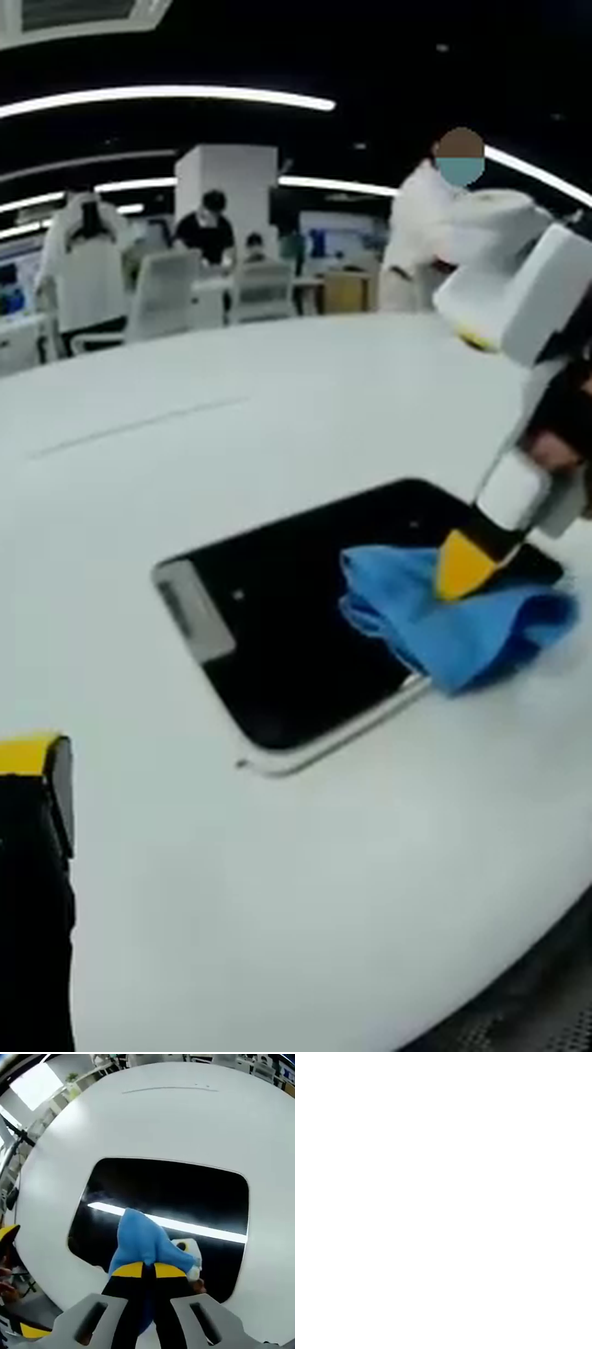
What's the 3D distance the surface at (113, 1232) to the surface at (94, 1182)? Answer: 8.6 centimeters
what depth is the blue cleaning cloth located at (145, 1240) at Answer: Approximately 11.4 centimeters.
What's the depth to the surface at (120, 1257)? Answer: About 11.9 centimeters.
